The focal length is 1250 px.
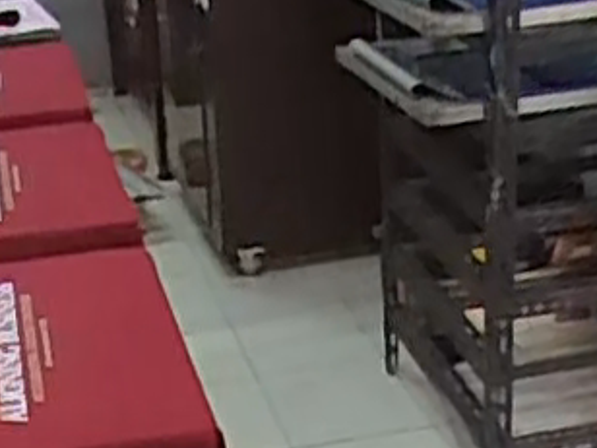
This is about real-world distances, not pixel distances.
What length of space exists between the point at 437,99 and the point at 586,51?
10.89 inches

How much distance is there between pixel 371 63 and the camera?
2571 mm

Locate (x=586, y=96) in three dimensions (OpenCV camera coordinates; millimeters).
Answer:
(510, -228, 2250)

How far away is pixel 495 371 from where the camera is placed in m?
2.451

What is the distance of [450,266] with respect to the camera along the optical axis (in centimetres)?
296.0

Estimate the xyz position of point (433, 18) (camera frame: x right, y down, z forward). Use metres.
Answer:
(0.237, -0.364, 2.220)

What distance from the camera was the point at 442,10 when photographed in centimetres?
218.9

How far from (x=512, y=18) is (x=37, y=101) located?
3.043ft

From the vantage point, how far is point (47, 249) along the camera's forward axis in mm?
1514

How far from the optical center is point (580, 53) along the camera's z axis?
215.6cm

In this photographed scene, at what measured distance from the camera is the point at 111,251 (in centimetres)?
157.3

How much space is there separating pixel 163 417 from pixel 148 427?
19mm

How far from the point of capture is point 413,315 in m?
2.944

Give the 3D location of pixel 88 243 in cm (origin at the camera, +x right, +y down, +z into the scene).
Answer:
(-26.9, 2.5, 158.3)

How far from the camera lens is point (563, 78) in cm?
219.1
